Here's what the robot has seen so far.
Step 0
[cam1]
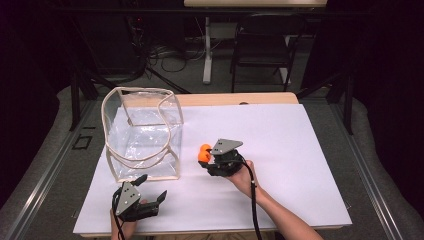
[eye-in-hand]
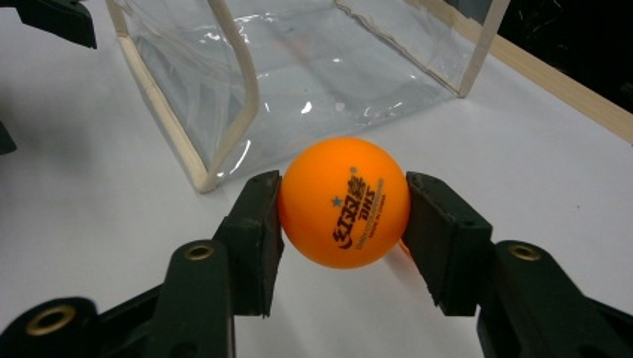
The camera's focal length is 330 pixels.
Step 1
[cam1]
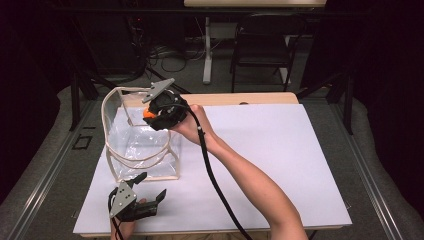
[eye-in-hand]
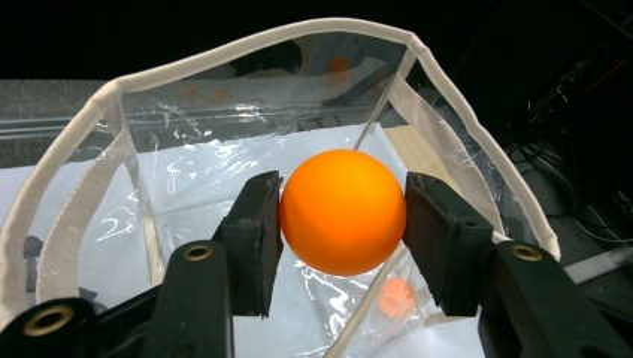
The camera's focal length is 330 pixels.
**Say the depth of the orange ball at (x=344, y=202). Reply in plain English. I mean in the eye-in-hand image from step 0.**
In camera coordinates, the orange ball at (x=344, y=202) has a depth of 0.066 m.

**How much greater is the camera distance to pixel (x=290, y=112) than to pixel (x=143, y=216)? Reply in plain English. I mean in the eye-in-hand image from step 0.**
The range offset of pixel (x=290, y=112) beyond pixel (x=143, y=216) is 0.071 m.

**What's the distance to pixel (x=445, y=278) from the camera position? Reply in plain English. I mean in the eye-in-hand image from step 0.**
Pixel (x=445, y=278) sits 0.071 m from the camera.

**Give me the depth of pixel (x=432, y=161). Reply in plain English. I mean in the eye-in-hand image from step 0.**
Pixel (x=432, y=161) sits 0.240 m from the camera.

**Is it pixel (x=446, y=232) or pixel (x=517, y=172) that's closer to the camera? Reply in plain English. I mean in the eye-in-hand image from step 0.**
Measured from the camera, the closer of pixel (x=446, y=232) and pixel (x=517, y=172) is pixel (x=446, y=232).

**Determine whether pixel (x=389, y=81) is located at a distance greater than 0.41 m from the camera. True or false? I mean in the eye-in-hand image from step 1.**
False

